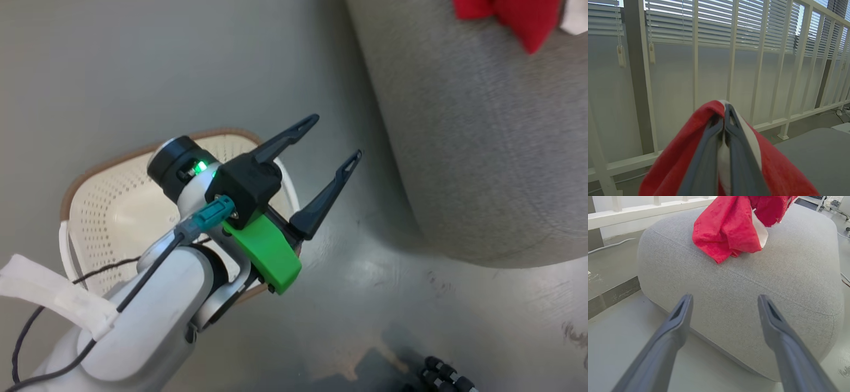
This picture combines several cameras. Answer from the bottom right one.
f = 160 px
How far is the clothing at (x=733, y=226) from me, looking through this camera?
322 millimeters
The seat at (x=739, y=286) is how far from the camera?
338 millimeters
Answer this for the image: the point at (x=602, y=196) closer to the camera than the point at (x=798, y=238)?
no
Between the clothing at (x=733, y=226) and the seat at (x=739, y=286), what's the distance?
123 millimeters
For the log: distance between the point at (x=604, y=319) and the point at (x=602, y=196)?
548 millimeters
How far does the point at (x=634, y=321) sit from the point at (x=798, y=238)?
598 millimeters
In terms of depth, which comes first from the camera: the point at (x=634, y=321) or the point at (x=847, y=209)?
the point at (x=634, y=321)
